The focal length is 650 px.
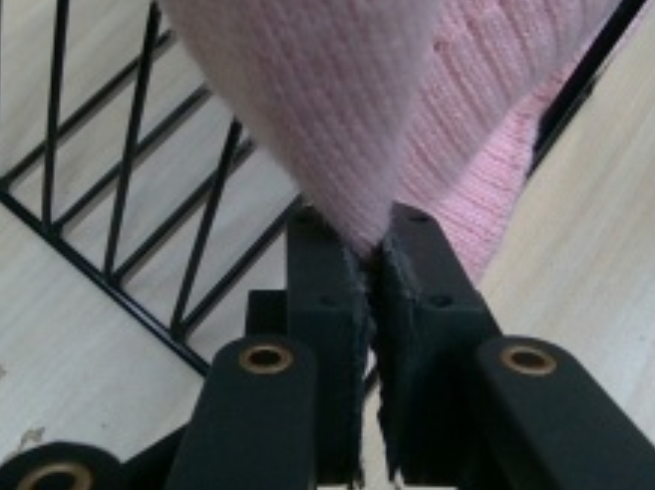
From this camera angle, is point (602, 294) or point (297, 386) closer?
point (297, 386)

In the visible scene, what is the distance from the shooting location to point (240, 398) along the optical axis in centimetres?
6.4

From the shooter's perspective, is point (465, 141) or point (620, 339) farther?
point (620, 339)

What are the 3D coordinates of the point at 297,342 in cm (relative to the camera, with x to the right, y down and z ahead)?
(-0.3, 1.1, 7.2)

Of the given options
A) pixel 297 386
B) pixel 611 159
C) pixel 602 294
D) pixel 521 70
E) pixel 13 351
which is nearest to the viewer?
pixel 297 386

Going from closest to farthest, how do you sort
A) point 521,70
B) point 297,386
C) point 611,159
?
point 297,386, point 521,70, point 611,159

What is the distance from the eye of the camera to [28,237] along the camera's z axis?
0.24 metres

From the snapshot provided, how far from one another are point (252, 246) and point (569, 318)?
0.387 ft

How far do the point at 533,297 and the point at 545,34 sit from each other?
148mm

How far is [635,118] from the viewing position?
27.3 centimetres

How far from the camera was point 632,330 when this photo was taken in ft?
0.78

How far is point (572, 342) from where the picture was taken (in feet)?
0.77

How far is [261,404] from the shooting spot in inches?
2.50

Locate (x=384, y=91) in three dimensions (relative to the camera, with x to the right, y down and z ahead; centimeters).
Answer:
(0.7, -1.9, 8.1)

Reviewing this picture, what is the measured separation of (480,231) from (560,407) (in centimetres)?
7.8

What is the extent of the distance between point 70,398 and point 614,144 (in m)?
0.23

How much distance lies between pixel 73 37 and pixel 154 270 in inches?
4.65

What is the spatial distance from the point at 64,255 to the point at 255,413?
19.5cm

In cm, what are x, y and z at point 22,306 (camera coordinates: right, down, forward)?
(-11.0, 2.2, 22.8)

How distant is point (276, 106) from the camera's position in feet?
0.27

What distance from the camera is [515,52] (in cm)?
10.8

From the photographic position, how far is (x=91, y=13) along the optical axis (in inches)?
11.07

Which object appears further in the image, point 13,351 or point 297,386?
point 13,351
